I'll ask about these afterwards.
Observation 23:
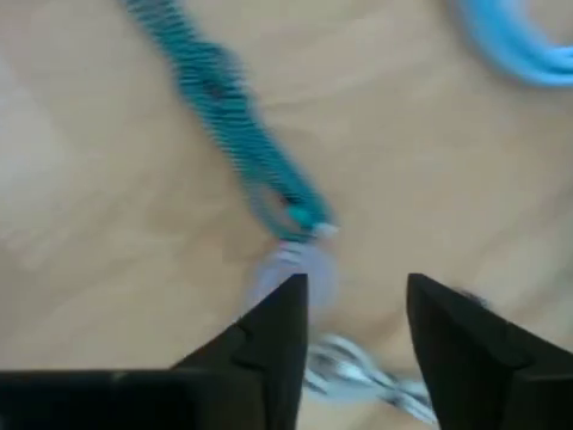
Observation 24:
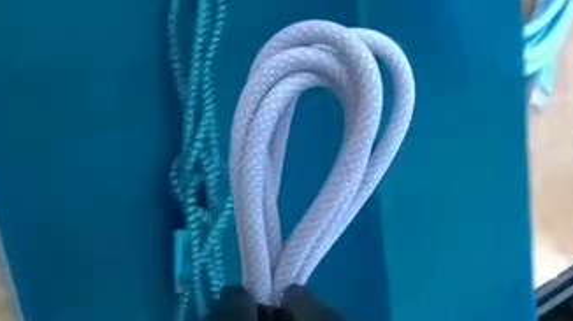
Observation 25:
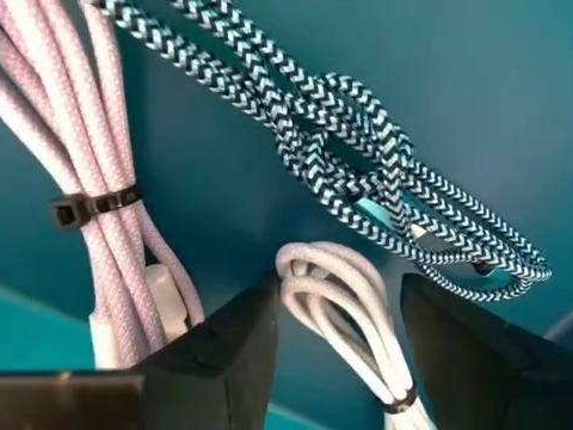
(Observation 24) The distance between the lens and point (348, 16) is 26 cm.
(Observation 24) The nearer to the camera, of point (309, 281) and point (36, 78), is point (36, 78).
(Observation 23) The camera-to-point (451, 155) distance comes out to 20 cm.
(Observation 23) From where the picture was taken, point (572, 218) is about 23 cm away.
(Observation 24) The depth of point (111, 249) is 19 cm.
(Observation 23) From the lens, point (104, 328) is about 18 cm away.
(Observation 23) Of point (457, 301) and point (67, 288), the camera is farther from point (67, 288).
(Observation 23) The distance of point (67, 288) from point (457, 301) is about 16 cm.
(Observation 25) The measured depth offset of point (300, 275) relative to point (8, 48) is 3 cm.
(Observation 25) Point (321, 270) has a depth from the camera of 11 cm.
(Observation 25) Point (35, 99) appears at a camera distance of 8 cm.
